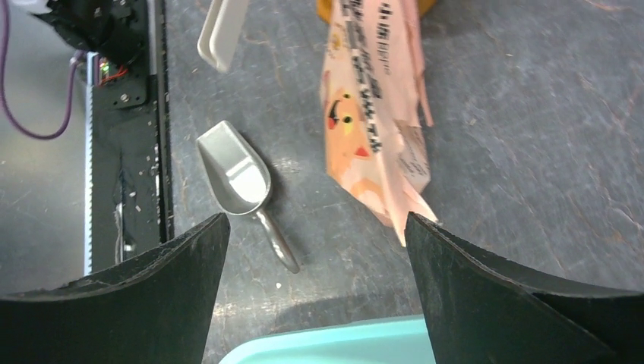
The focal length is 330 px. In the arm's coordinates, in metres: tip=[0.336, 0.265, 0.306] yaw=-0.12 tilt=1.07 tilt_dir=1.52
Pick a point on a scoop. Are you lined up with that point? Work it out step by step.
Scoop: at (235, 167)
Going straight down, the gripper lands at: (349, 235)
Error right in the picture ≈ -0.160 m
Error up in the picture ≈ 0.101 m
Picture right, in the arm's axes = (cos(yaw), sin(yaw)) = (cos(-0.12), sin(-0.12)) = (0.993, -0.120)
Picture up, in the arm's axes = (-sin(yaw), cos(yaw)) = (0.120, 0.993)
Move = error right × picture right + error up × picture up = -0.160 × (0.993, -0.120) + 0.101 × (0.120, 0.993) = (-0.147, 0.119) m
Goal = tip + move = (0.336, 0.265) + (-0.147, 0.119) = (0.189, 0.384) m
Length of the move = √((-0.147)² + 0.119²) = 0.189 m
Lined up (within 0.02 m)? 0.189 ≥ 0.02, so no
